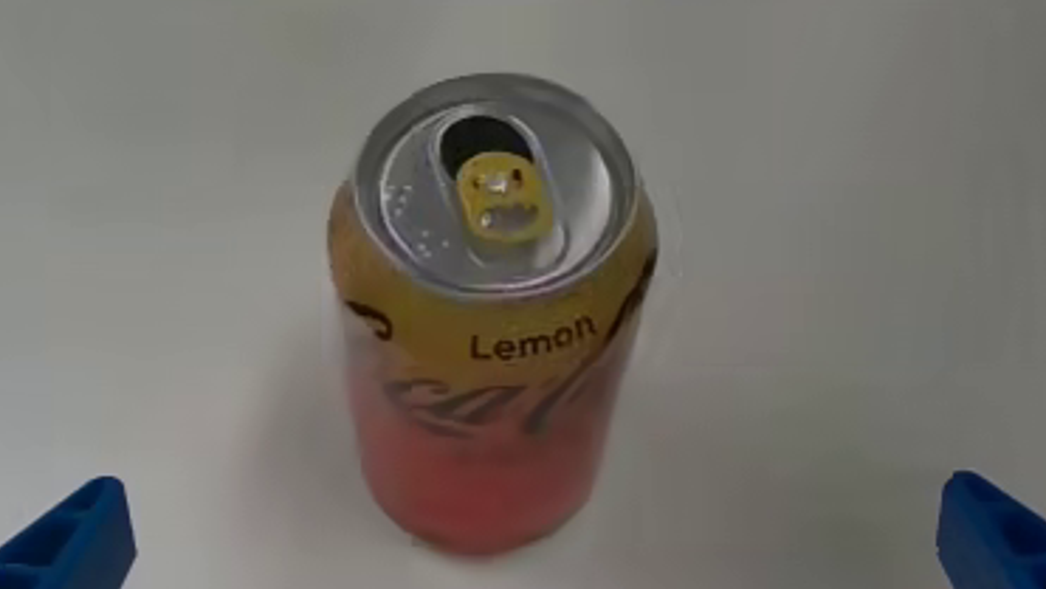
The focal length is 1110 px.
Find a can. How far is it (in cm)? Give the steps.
Pixel: (491, 283)
Edge pixels: (345, 333), (644, 291)
Size in the image = √((644 − 345)² + (333 − 291)²) = 302 px
Physical size ≈ 6.0 cm
Depth = focal length × physical size / size in the image = 1110 × 6.0 / 302 = 22.1 cm
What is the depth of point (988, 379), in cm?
34.0
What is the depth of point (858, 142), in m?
0.395
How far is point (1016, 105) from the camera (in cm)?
41.2
